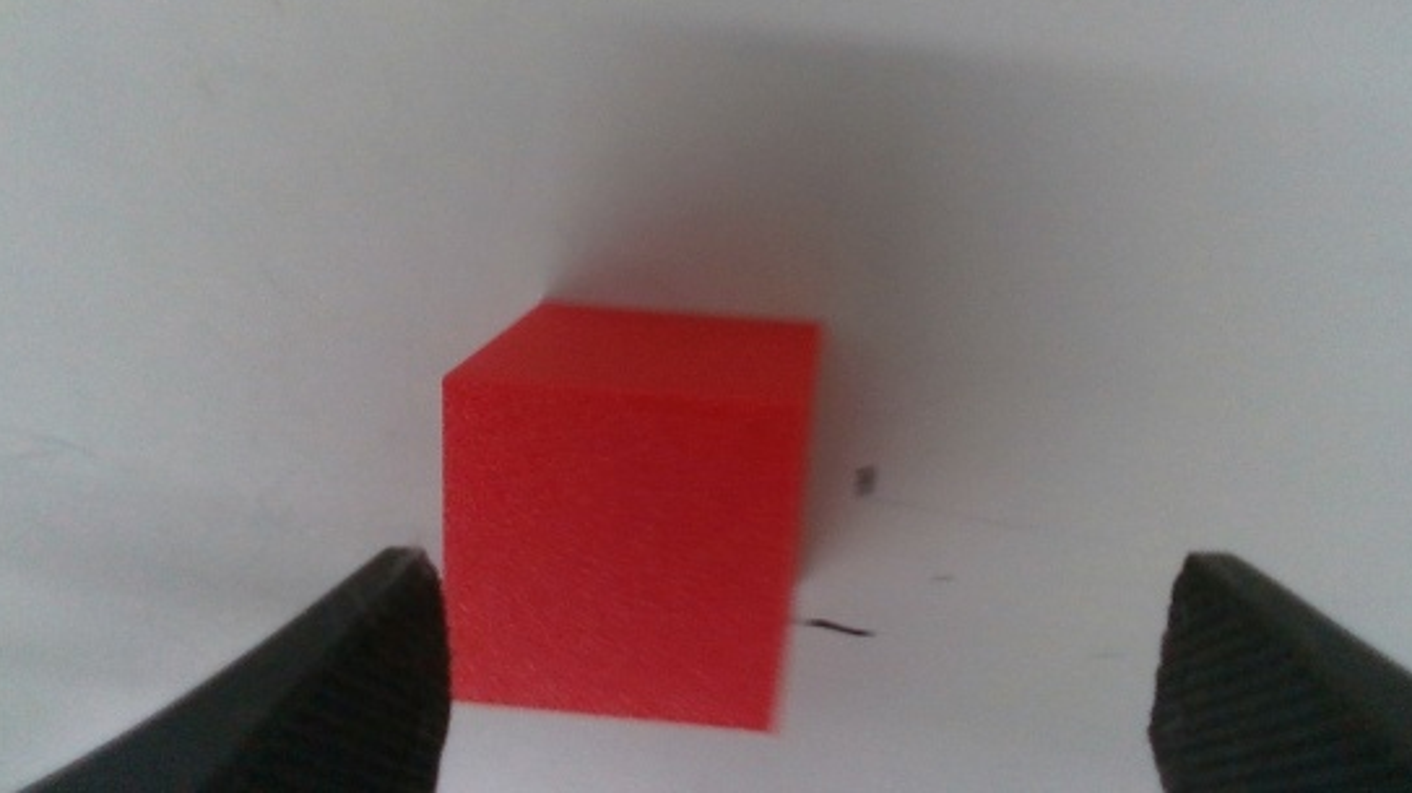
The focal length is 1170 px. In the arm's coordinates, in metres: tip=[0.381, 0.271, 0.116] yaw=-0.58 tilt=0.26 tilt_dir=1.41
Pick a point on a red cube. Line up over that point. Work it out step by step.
Red cube: at (630, 505)
Where the gripper would land: (825, 469)
Gap right in the picture ≈ -0.023 m
Gap up in the picture ≈ 0.005 m (as if seen from straight overhead; perspective puts the point's pixel below the landing spot)
Picture right, in the arm's axes = (cos(yaw), sin(yaw)) = (cos(-0.58), sin(-0.58)) = (0.836, -0.548)
Picture up, in the arm's axes = (-sin(yaw), cos(yaw)) = (0.548, 0.836)
Move = gap right × picture right + gap up × picture up = -0.023 × (0.836, -0.548) + 0.005 × (0.548, 0.836) = (-0.016, 0.017) m
New position = tip + move = (0.381, 0.271) + (-0.016, 0.017) = (0.365, 0.288) m
Distance to move = √((-0.016)² + 0.017²) = 0.023 m
Lined up before the move (within 0.02 m)? 0.023 ≥ 0.02, so no
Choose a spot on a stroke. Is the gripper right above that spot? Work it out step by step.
Stroke: at (836, 627)
Where the gripper would land: (825, 469)
Gap right in the picture ≈ 0.003 m
Gap up in the picture ≈ -0.029 m
Picture right, in the arm's axes = (cos(yaw), sin(yaw)) = (cos(-0.58), sin(-0.58)) = (0.836, -0.548)
Picture up, in the arm's axes = (-sin(yaw), cos(yaw)) = (0.548, 0.836)
Move = gap right × picture right + gap up × picture up = 0.003 × (0.836, -0.548) + (-0.029) × (0.548, 0.836) = (-0.013, -0.026) m
New position = tip + move = (0.381, 0.271) + (-0.013, -0.026) = (0.368, 0.245) m
Distance to move = √((-0.013)² + (-0.026)²) = 0.029 m
Lined up (within 0.02 m)? 0.029 ≥ 0.02, so no
